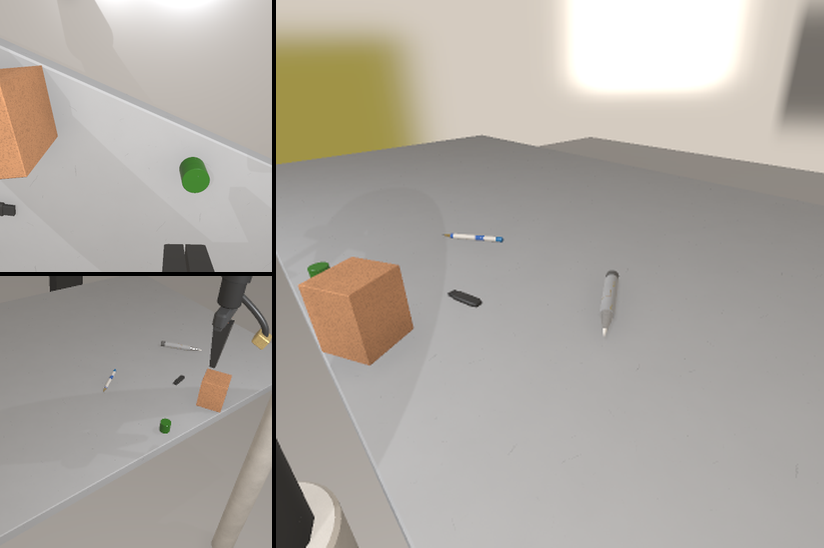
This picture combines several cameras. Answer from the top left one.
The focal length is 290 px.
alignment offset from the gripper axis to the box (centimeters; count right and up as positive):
(-11.3, 0.8)
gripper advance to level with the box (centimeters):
11.4
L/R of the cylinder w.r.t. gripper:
right
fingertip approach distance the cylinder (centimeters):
17.5
